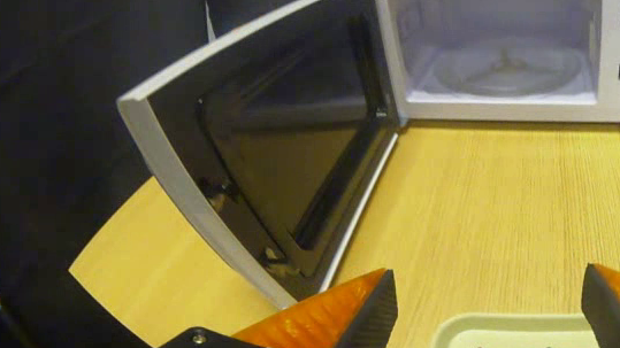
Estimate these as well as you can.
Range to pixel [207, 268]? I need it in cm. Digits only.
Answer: 43.6
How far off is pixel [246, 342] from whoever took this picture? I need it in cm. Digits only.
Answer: 9.4
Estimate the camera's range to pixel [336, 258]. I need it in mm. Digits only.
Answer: 339
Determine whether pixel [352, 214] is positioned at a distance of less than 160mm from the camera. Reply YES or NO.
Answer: NO
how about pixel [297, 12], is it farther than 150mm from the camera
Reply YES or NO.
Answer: YES
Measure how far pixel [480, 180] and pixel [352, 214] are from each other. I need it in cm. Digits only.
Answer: 14.5
